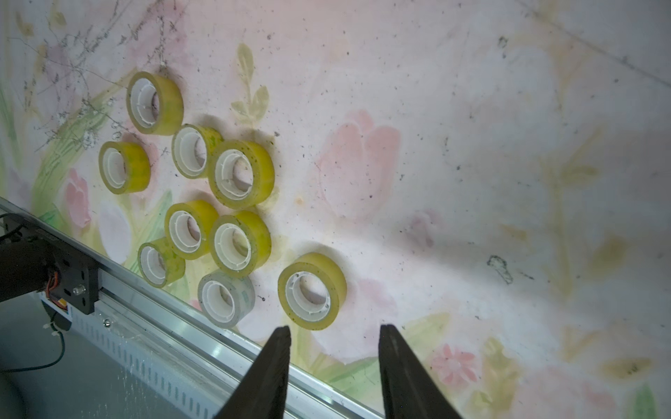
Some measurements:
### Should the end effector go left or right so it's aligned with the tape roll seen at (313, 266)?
Left

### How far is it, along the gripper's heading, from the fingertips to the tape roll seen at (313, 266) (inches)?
About 2.5 in

